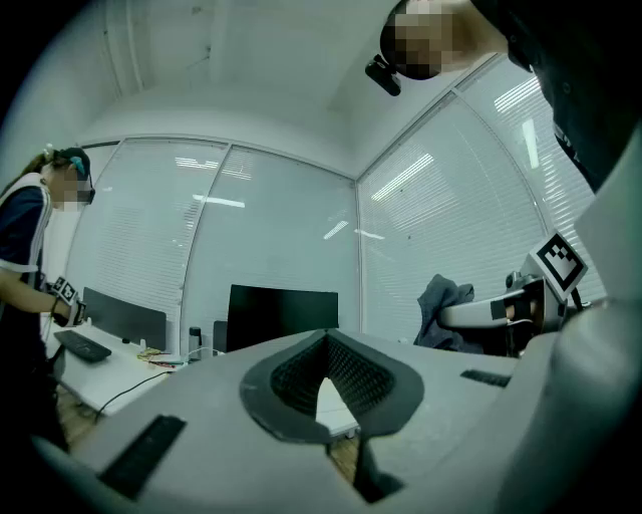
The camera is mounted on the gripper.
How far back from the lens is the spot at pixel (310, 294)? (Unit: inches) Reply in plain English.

Somewhere near 35.0 in.

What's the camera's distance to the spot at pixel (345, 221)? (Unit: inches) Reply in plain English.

It's roughly 54.0 in from the lens.

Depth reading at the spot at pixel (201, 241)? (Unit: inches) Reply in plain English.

Roughly 33.4 in from the viewpoint.

